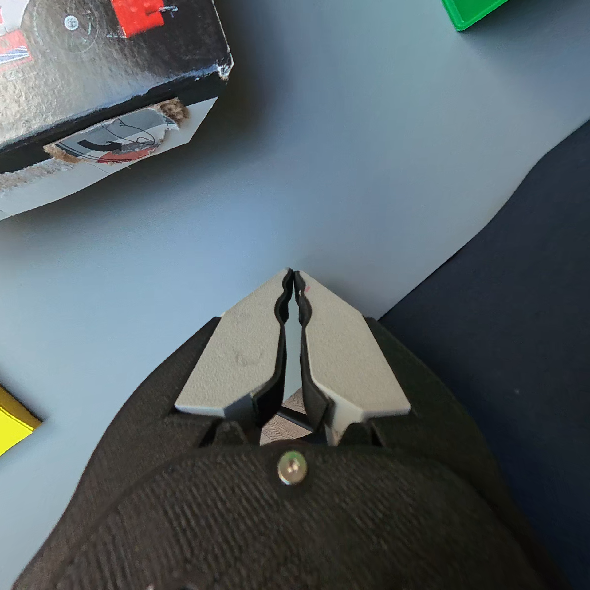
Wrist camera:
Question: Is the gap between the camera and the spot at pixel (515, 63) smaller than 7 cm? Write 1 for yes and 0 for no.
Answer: 0

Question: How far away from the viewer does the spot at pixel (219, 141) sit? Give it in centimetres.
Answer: It's roughly 14.9 cm from the lens.

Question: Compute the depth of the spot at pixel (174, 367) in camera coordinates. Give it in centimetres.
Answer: 7.6 cm or so.

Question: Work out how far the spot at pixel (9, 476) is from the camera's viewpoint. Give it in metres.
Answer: It's 0.194 m away.

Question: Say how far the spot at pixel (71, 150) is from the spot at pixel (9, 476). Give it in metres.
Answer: My estimate is 0.265 m.

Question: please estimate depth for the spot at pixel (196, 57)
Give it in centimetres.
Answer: The spot at pixel (196, 57) sits about 7.7 cm away.

